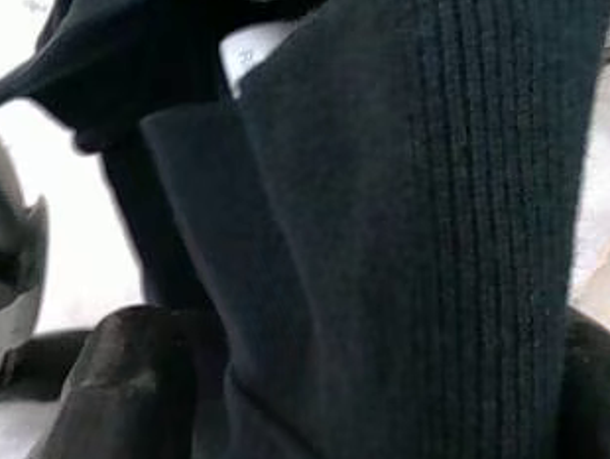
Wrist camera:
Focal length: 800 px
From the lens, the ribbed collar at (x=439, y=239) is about 0.06m away.
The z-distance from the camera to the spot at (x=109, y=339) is 0.09m.
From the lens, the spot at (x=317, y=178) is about 0.07m away.
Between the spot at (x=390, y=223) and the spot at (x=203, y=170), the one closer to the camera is the spot at (x=390, y=223).
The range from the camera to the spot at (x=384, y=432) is 0.07m.
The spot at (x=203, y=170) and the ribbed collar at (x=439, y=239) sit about 0.05m from each other.
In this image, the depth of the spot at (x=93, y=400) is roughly 0.07m.
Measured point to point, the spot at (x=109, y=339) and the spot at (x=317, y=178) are 0.04m apart.
